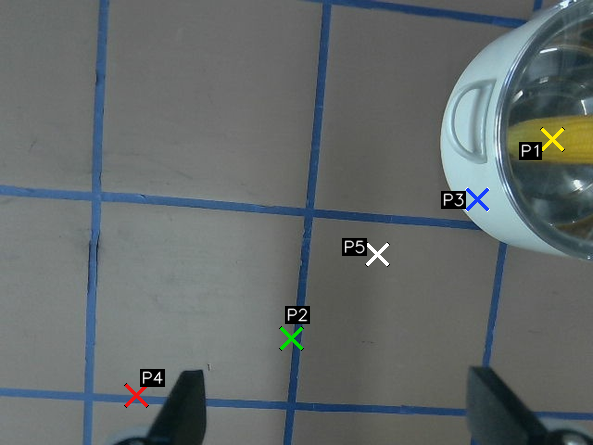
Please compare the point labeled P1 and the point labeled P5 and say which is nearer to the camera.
The point labeled P1, it seems.
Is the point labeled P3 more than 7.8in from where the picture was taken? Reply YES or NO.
YES
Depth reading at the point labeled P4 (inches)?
Approximately 20.0in.
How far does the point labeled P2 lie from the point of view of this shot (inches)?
Around 20.3in.
